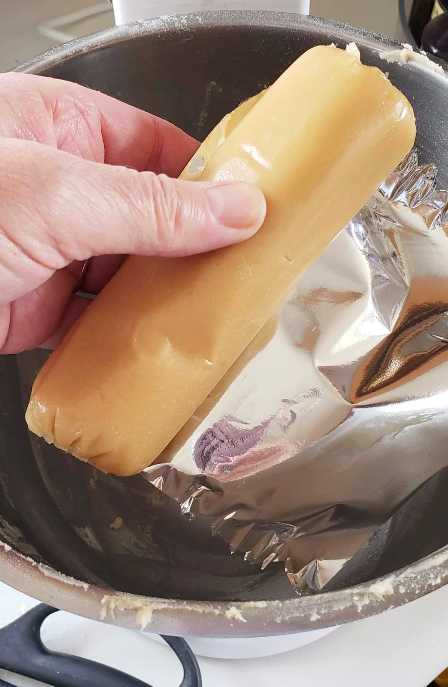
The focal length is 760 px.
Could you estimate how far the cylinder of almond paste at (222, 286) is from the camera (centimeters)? 22
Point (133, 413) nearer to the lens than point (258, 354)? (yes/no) Yes.
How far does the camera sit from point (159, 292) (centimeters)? 22
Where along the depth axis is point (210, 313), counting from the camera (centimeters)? 22
